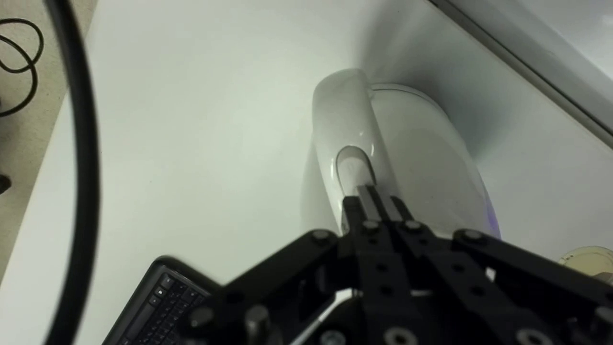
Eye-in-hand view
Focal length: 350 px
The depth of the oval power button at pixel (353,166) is 7.2 inches.
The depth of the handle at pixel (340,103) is 7.9 inches.
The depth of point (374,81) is 14.7 inches.
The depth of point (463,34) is 13.4 inches.
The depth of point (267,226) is 18.9 inches.
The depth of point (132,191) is 19.1 inches.
